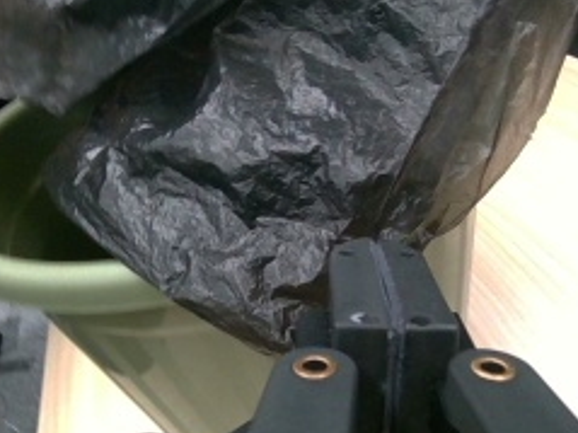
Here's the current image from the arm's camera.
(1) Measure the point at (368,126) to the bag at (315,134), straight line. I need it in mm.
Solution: 12
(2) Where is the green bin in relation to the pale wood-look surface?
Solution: The green bin is on top of the pale wood-look surface.
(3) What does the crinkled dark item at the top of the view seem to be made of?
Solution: It seems to be made of thin black plastic film.
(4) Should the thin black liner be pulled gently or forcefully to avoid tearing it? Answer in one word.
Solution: Gently
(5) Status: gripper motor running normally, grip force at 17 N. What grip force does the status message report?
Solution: 17 N
